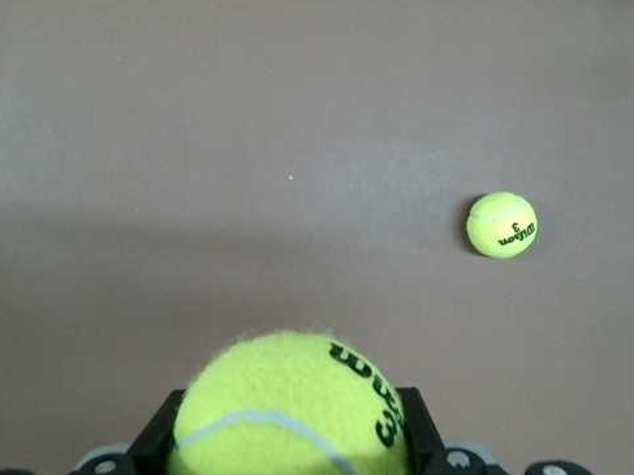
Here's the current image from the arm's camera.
<question>Farther one, the spot at pixel (141,263) or the tennis ball @ (290,437)?
A. the spot at pixel (141,263) B. the tennis ball @ (290,437)</question>
<answer>A</answer>
<question>how far away is the spot at pixel (439,253) from the tennis ball @ (290,437)
A. 17.7 inches B. 10.2 inches</question>
<answer>A</answer>
<question>What distance separates the spot at pixel (302,151) from the camera?
A. 7.4 inches B. 21.5 inches C. 15.0 inches D. 10.5 inches</question>
<answer>B</answer>
